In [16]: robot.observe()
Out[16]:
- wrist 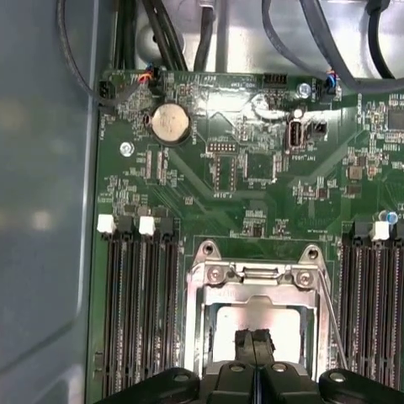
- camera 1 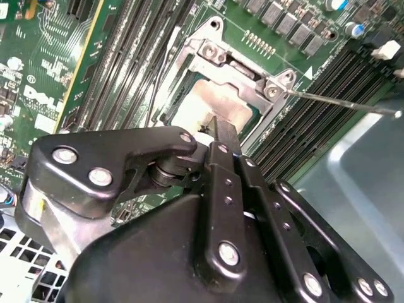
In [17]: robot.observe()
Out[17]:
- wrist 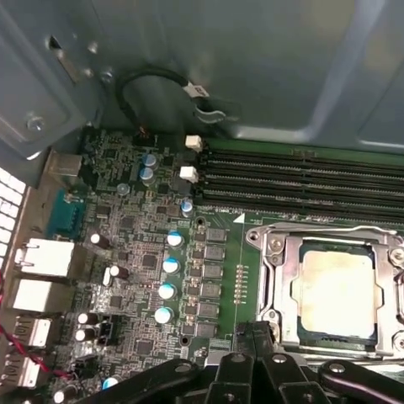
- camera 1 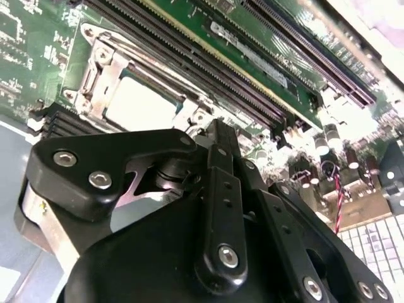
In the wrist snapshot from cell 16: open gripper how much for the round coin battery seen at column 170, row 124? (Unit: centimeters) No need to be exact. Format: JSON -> {"value_cm": 2}
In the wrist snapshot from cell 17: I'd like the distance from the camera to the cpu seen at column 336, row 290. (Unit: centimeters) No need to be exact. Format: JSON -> {"value_cm": 18}
